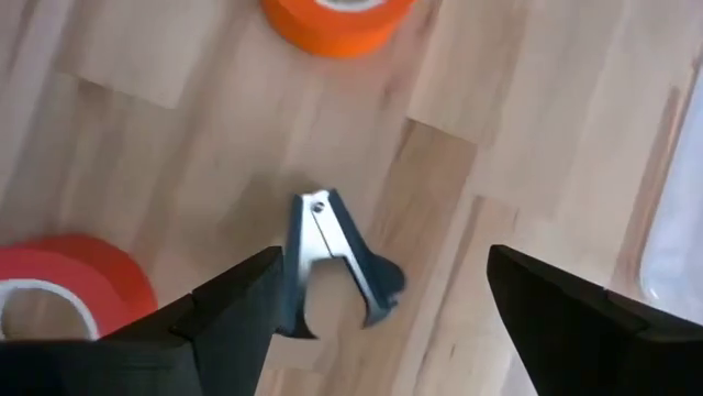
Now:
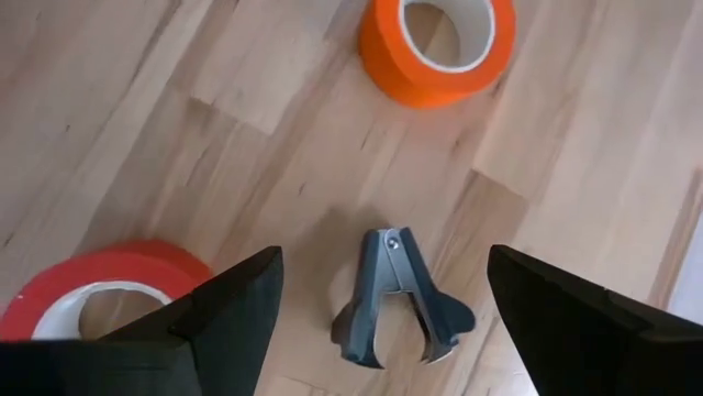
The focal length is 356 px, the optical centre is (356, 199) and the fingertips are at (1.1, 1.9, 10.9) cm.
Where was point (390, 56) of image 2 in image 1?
[282, 5]
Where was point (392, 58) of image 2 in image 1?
[285, 7]
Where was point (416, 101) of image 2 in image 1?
[334, 50]
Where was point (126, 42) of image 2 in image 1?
out of view
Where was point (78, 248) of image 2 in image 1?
out of view
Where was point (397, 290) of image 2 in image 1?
[327, 256]
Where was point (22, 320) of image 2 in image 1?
out of view
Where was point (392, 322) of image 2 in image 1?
[325, 290]
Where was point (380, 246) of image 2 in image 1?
[305, 213]
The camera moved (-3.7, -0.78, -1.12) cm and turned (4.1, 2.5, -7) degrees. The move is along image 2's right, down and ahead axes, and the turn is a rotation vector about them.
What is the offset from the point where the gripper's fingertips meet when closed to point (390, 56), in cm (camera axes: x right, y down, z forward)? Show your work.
Match in image 1: (282, 5)
Lens distortion: small
With the camera's turn undone = (282, 5) rotated by (-4.1, -2.5, 7) degrees = (291, 27)
Shift in x = 291 − 390 = -99 px
Pixels from centre = 291 − 356 = -65 px
Depth = (focal length × move right − pixels from centre × move ahead) / shift = (356 × (-3.7) − (-65) × (-1.12)) / (-99) = (-1317.2 − 72.8) / (-99) = -1390 / (-99) = 14.0 cm
Right of the camera = (x − centre x) × depth / focal length = (390 − 356) × 14.0 / 356 = 1.3 cm
Down from the camera = (y − centre y) × depth / focal length = (56 − 199) × 14.0 / 356 = -5.6 cm
From the fingertips = (right, down, depth) − fingertips = (1.3, -5.6, 14.0) − (1.1, 1.9, 10.9) = (0.2, -7.5, 3.1) cm
Would closing now pinch that exact spot? no
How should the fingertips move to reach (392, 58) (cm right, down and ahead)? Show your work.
Match in image 1: (285, 7)
Lens distortion: small
With the camera's turn undone = (285, 7) rotated by (-4.1, -2.5, 7) degrees = (293, 29)
Shift in x = 293 − 392 = -99 px
Pixels from centre = 293 − 356 = -63 px
Depth = (focal length × move right − pixels from centre × move ahead) / shift = (356 × (-3.7) − (-63) × (-1.12)) / (-99) = (-1317.2 − 70.56) / (-99) = -1387.76 / (-99) = 14.0 cm
Right of the camera = (x − centre x) × depth / focal length = (392 − 356) × 14.0 / 356 = 1.4 cm
Down from the camera = (y − centre y) × depth / focal length = (58 − 199) × 14.0 / 356 = -5.5 cm
From the fingertips = (right, down, depth) − fingertips = (1.4, -5.5, 14.0) − (1.1, 1.9, 10.9) = (0.3, -7.4, 3.1) cm
Would closing now pinch that exact spot? no
